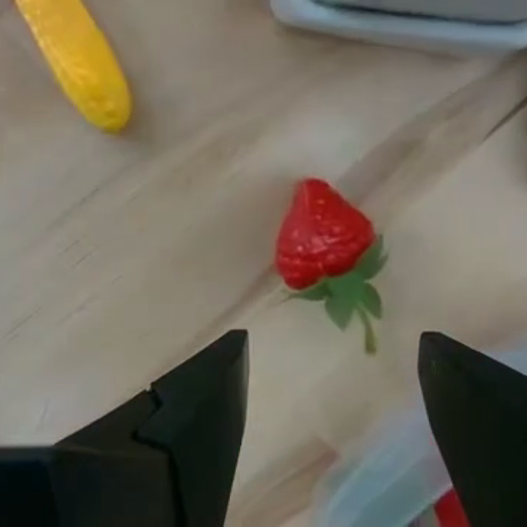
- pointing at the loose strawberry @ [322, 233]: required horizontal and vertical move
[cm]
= 0.2 left / 1.8 up
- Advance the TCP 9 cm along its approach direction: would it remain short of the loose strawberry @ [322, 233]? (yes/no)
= no
